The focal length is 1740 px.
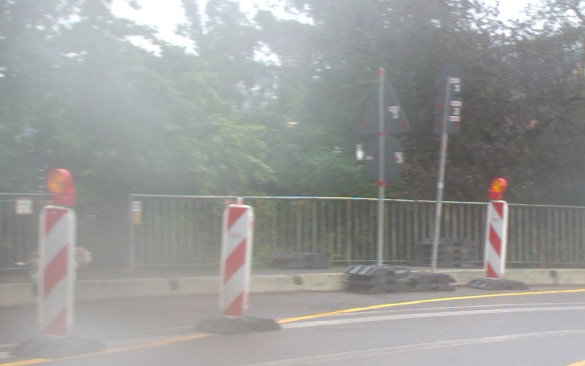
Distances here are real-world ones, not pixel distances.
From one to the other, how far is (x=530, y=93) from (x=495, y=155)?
116cm

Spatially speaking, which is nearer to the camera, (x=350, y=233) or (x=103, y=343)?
(x=103, y=343)

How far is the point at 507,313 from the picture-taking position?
64.2 ft

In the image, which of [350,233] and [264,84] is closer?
[350,233]

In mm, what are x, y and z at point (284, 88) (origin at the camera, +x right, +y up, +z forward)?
(-143, 1689, 31258)

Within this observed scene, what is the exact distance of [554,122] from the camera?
28.2 meters

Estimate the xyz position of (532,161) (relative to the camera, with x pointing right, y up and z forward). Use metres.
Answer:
(3.78, 0.33, 27.28)

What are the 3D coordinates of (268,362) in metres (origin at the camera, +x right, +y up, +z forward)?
(-0.19, -1.43, 13.98)

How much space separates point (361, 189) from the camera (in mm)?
28861

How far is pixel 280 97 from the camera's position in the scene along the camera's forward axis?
118ft

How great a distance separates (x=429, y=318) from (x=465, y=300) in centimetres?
261

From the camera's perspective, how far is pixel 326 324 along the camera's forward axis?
17.3 metres

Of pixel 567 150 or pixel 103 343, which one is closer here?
pixel 103 343

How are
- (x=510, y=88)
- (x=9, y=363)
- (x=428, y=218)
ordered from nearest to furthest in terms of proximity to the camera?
(x=9, y=363), (x=510, y=88), (x=428, y=218)

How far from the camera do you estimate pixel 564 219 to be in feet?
100.0

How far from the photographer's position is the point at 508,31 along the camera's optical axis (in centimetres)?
2761

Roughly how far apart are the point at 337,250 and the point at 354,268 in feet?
10.5

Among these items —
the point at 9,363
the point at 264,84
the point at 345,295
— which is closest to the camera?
the point at 9,363

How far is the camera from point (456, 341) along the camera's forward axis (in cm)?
1613

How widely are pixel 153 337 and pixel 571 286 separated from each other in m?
9.88

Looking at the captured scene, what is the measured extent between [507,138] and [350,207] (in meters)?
3.67

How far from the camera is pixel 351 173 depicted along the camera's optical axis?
28.4 metres

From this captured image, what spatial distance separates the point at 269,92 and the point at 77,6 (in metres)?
11.7
